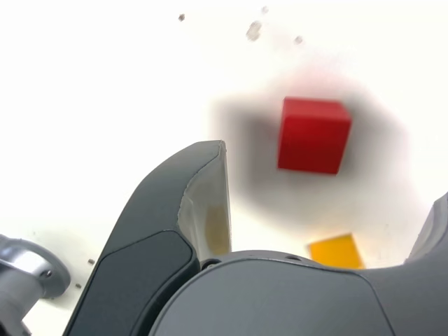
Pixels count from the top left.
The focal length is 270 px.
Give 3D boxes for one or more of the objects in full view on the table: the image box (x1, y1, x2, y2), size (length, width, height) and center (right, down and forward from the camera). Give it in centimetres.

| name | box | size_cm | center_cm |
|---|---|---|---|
| red cube | [278, 97, 351, 174] | [4.0, 3.9, 4.0] | [5.9, -2.5, 19.0] |

